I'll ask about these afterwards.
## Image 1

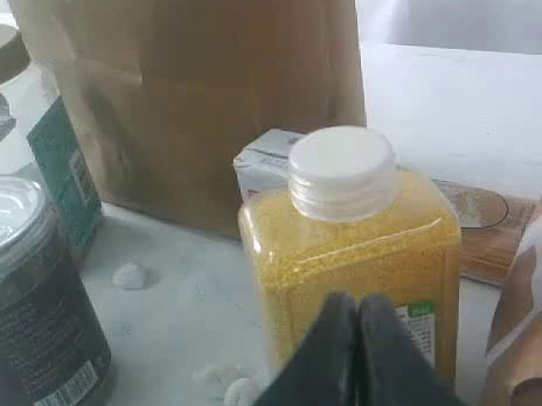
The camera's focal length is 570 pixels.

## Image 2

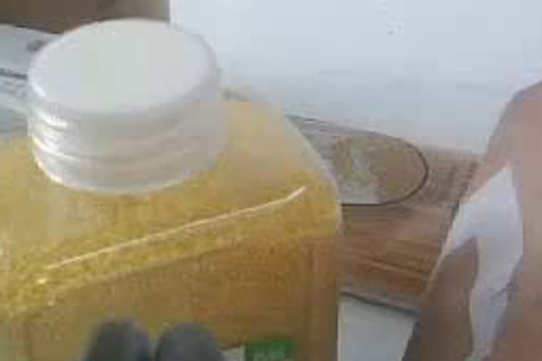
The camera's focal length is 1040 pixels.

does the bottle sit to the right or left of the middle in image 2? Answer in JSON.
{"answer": "left"}
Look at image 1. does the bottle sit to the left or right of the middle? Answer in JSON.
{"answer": "right"}
